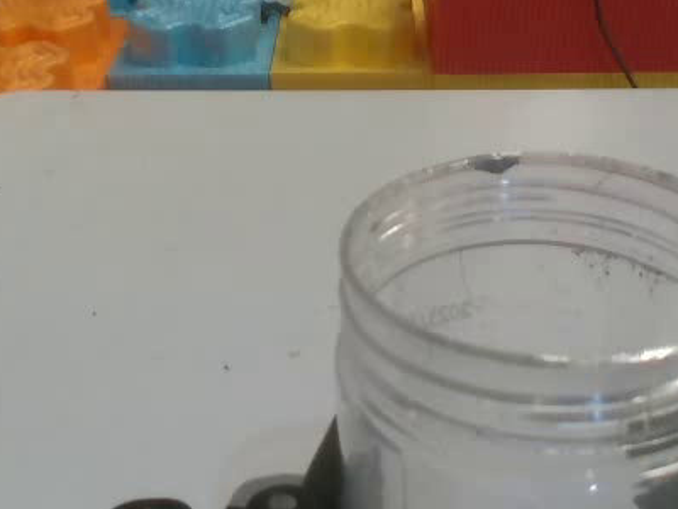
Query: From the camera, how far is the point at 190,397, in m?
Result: 0.413 m
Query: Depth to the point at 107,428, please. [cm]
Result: 39.7 cm
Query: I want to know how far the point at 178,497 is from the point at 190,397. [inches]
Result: 2.2 in
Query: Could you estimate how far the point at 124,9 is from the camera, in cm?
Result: 104.6 cm
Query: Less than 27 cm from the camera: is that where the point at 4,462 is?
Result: No
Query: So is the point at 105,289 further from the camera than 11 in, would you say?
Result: Yes
